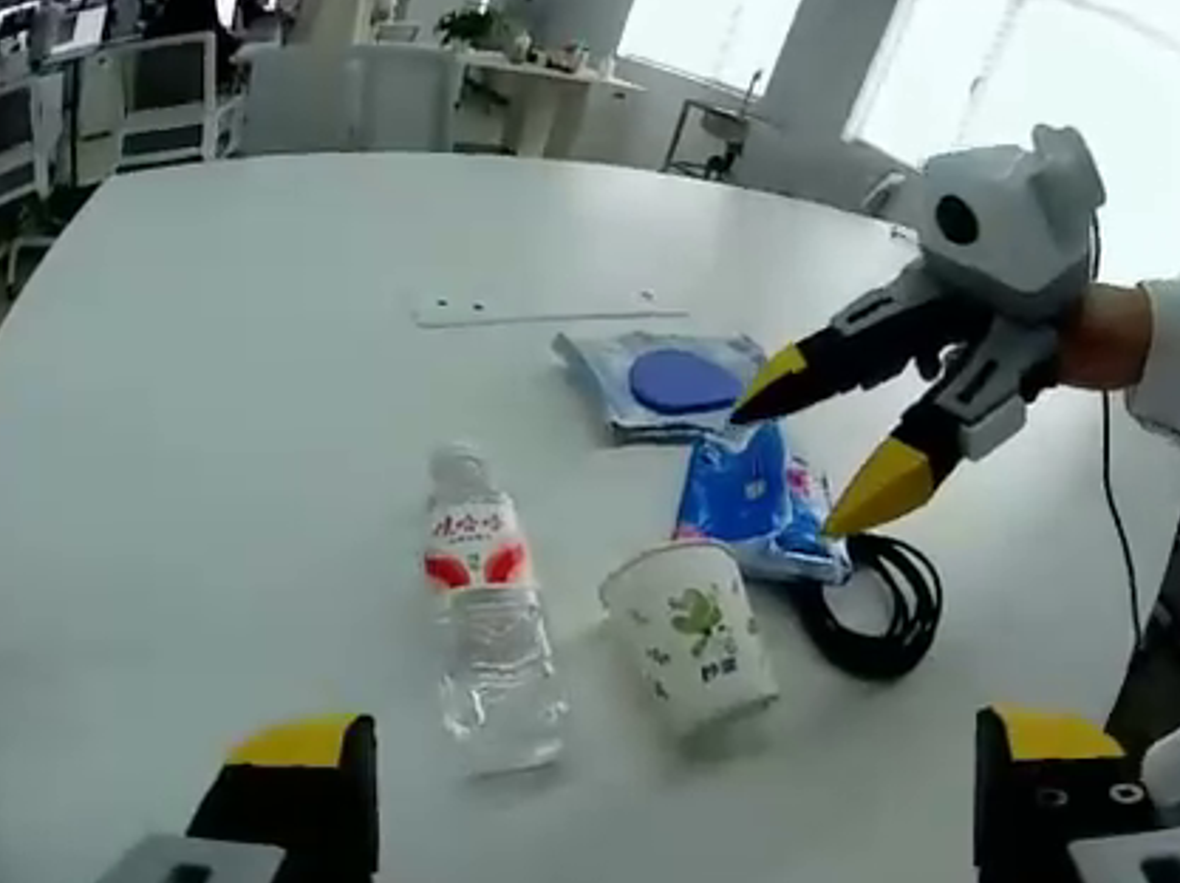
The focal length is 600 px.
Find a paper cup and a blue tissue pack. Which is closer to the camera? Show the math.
Paper cup: at (677, 607), depth ≈ 26.2 cm
Blue tissue pack: at (754, 499), depth ≈ 40.3 cm
Comparison: 26.2 < 40.3
Closer to the camera: paper cup
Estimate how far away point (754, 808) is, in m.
0.25
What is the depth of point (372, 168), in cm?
75.1
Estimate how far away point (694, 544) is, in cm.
28.5
